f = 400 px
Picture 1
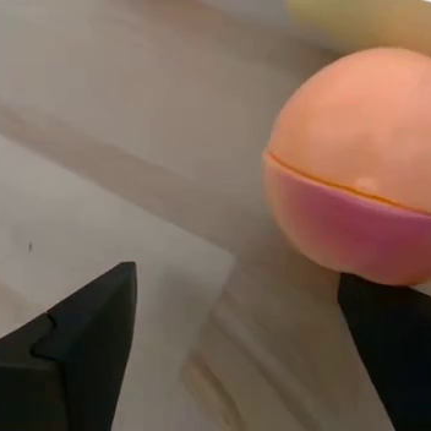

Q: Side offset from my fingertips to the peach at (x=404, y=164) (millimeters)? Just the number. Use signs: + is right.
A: 26
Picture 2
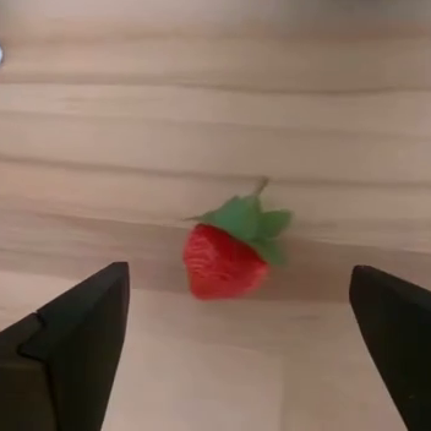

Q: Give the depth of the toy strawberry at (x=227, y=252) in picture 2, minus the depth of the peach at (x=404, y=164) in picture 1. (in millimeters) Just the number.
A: 70
